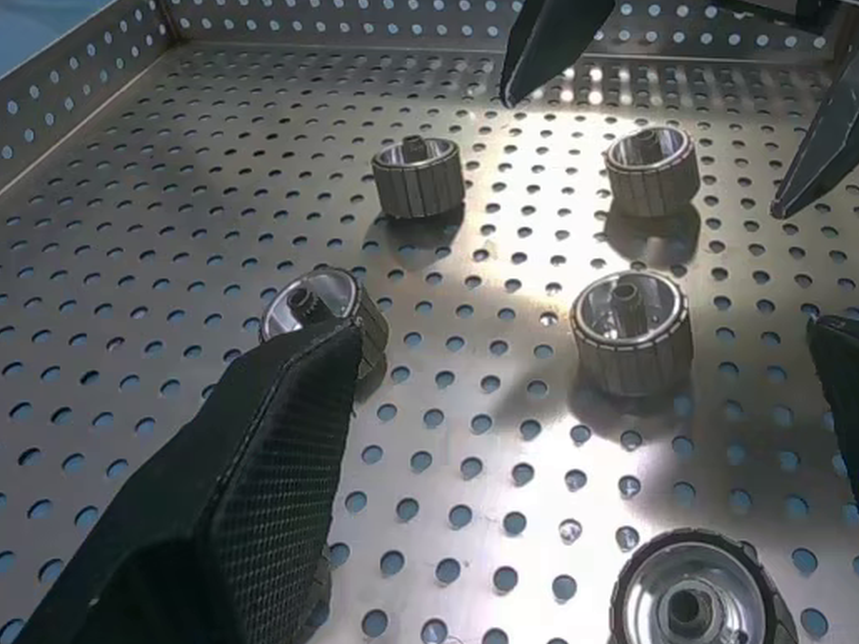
What width must the gripper clear to close on the roller seen at (631, 332) in centimetres?
=> approx. 3.3 cm
What's the distance to the roller seen at (631, 332) from the camera position in centimetres?
=> approx. 19.9 cm
